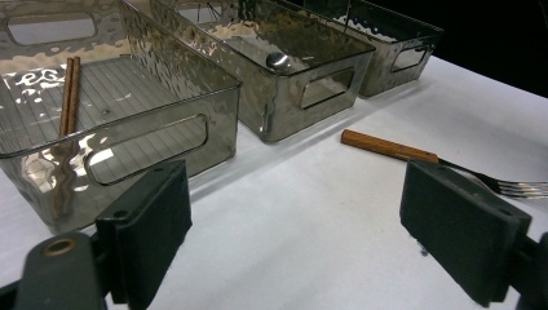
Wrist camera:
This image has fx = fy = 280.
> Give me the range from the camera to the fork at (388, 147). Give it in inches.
11.4 in
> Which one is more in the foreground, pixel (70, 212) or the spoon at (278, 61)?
pixel (70, 212)
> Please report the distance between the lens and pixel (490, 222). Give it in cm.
6.5 cm
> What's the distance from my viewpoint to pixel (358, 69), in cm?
31.3 cm
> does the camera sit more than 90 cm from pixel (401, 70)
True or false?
false
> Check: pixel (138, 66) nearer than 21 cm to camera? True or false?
false
